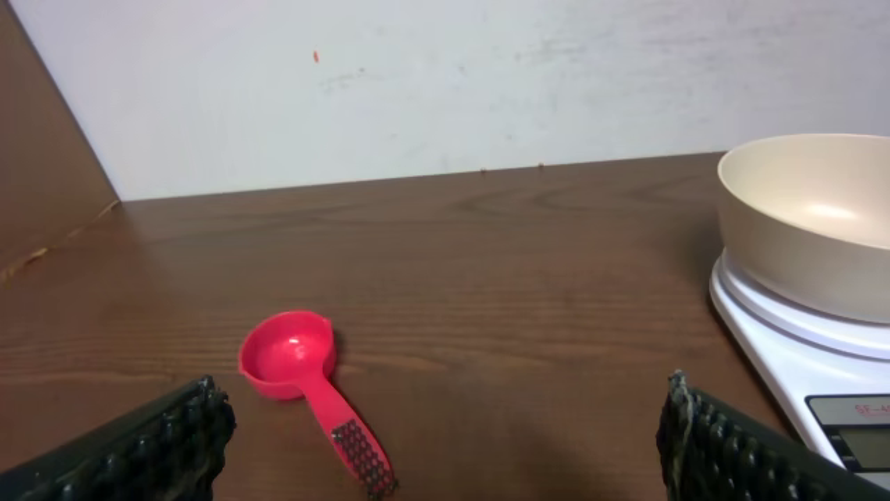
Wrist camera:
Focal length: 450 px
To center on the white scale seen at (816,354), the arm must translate right.
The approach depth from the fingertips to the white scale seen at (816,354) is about 14.3 centimeters.
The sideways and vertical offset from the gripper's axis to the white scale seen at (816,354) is 22.0 centimeters right and 10.1 centimeters down.
